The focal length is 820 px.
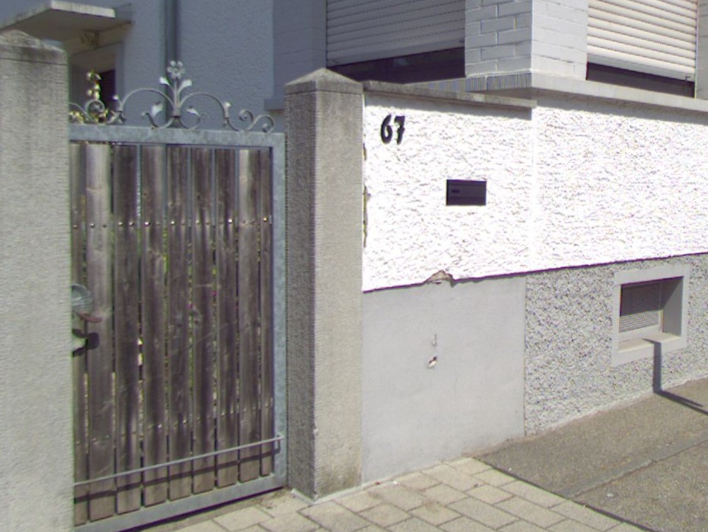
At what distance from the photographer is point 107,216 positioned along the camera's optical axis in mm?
3259

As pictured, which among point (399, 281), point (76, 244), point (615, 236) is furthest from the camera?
point (615, 236)

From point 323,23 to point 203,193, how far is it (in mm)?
2909

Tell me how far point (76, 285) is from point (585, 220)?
2983 millimetres

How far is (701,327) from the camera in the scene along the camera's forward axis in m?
5.77

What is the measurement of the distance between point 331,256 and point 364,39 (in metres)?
2.57

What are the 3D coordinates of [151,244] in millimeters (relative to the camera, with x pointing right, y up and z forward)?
(-788, 87, 3344)

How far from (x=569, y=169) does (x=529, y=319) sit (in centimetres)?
88

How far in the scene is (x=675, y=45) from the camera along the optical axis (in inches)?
217

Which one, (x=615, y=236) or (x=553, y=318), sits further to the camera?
(x=615, y=236)

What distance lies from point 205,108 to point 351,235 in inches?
31.9

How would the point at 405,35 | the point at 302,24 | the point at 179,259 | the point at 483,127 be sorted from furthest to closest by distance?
the point at 302,24 → the point at 405,35 → the point at 483,127 → the point at 179,259

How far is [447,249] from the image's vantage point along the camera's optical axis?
13.3 feet

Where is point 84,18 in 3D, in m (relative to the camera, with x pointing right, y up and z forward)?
(-2.48, 2.22, 7.85)

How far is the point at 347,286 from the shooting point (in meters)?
3.65

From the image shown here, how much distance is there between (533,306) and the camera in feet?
14.8

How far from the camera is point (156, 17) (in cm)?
749

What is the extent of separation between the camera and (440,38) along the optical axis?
16.8ft

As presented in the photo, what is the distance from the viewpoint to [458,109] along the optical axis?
4030 millimetres

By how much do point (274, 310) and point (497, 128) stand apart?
4.93 feet

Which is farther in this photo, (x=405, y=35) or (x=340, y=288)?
(x=405, y=35)

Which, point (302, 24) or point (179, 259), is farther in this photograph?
point (302, 24)

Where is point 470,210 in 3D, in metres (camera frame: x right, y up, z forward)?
(0.60, 0.27, 4.14)
